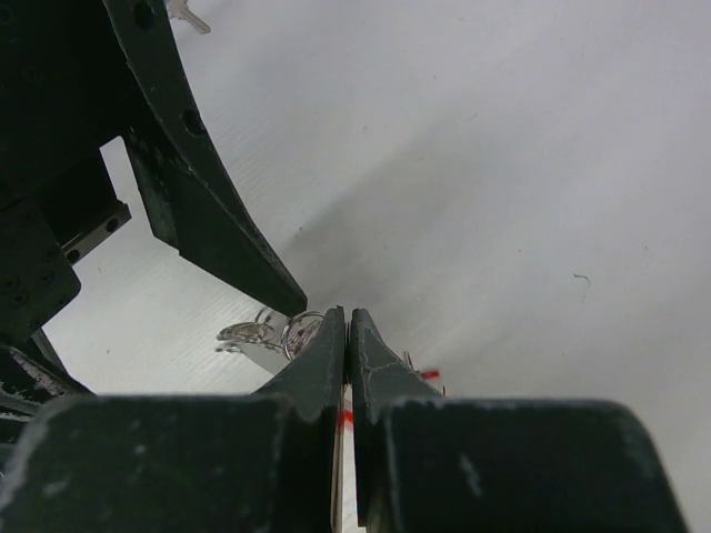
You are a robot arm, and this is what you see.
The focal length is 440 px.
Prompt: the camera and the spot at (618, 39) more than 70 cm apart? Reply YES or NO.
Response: NO

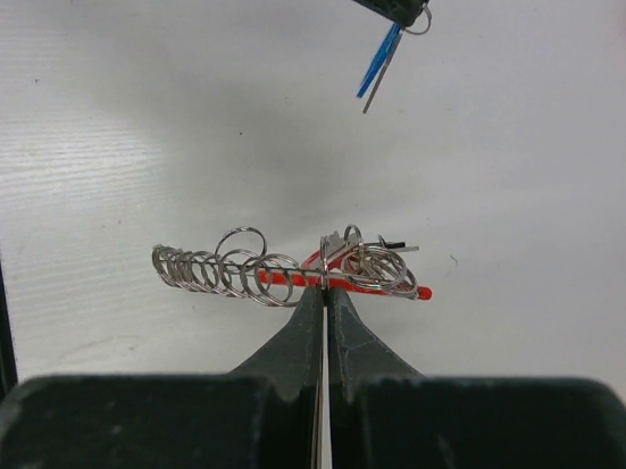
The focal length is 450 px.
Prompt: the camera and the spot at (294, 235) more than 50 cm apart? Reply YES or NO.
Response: NO

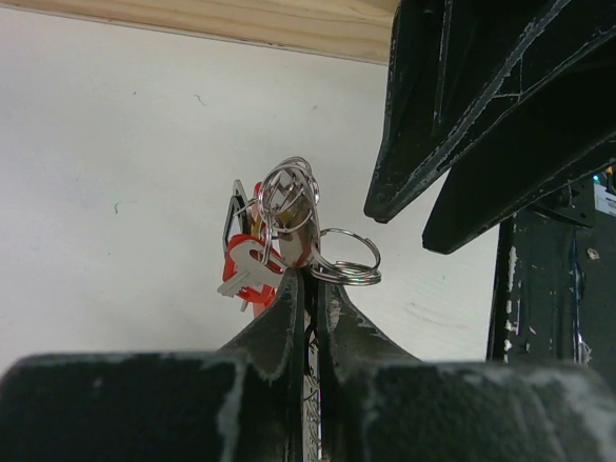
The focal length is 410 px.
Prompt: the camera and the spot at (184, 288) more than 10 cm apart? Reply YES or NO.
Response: YES

